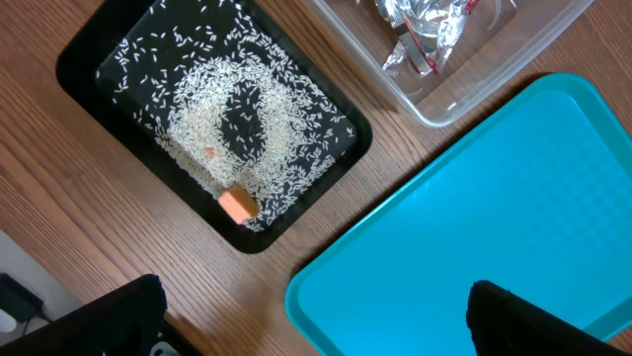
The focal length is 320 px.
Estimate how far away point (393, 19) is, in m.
0.290
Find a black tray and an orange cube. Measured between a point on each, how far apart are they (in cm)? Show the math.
Black tray: at (111, 24), depth ≈ 30.7 cm
Orange cube: at (238, 203), depth ≈ 32.2 cm
Gap in the image plane ≈ 21.2 cm
Depth gap = 32.2 - 30.7 = 1.5 cm
Total distance = √(gap in the image plane² + depth gap²) = √(21.2² + 1.5²) = 21.3 cm
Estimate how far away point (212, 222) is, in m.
0.345
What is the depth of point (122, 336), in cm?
7.7
